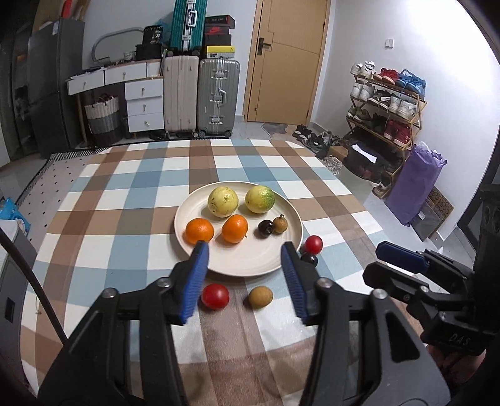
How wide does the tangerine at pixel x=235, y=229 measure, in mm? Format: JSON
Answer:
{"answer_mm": 42}
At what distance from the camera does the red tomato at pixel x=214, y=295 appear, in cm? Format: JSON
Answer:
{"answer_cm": 19.2}
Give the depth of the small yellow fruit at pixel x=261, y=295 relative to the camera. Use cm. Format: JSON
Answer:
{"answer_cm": 20.0}
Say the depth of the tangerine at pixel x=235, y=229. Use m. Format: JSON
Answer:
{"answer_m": 0.262}
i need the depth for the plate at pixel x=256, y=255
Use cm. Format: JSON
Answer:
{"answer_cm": 27.0}
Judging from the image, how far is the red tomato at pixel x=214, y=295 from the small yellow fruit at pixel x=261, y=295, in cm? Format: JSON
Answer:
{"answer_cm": 5.3}
